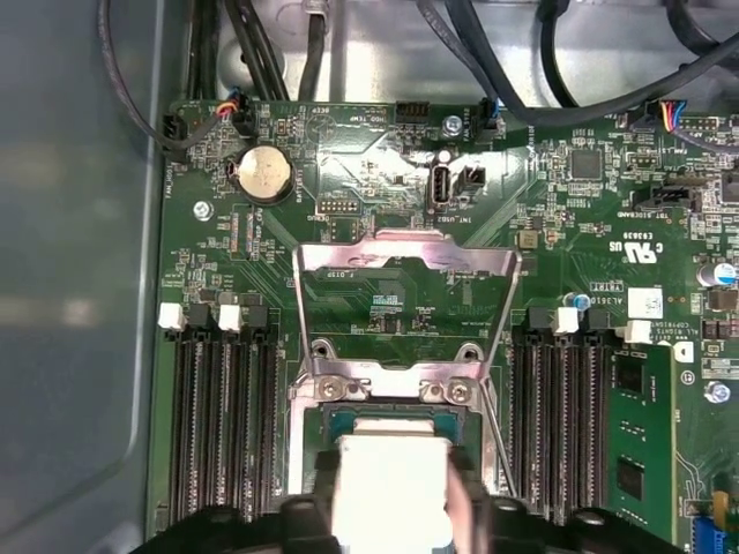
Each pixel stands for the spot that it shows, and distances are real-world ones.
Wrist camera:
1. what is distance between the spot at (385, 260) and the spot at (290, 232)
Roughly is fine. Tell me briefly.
Close to 0.04 m.
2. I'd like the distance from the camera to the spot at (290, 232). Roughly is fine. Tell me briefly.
0.17 m, roughly.
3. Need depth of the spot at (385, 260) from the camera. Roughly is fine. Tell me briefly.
About 0.17 m.
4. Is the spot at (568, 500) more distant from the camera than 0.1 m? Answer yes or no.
Yes.
